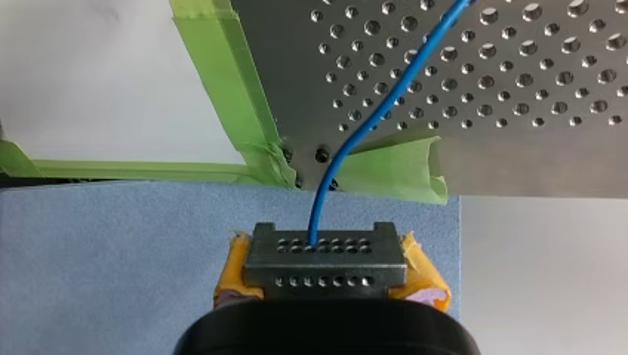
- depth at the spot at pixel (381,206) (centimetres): 41.1
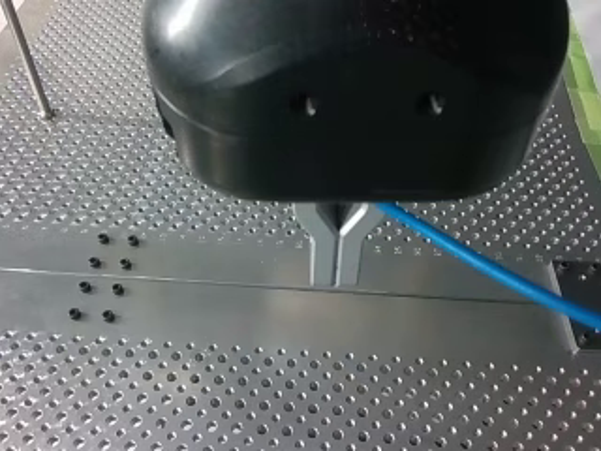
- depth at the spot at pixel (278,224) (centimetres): 59.6
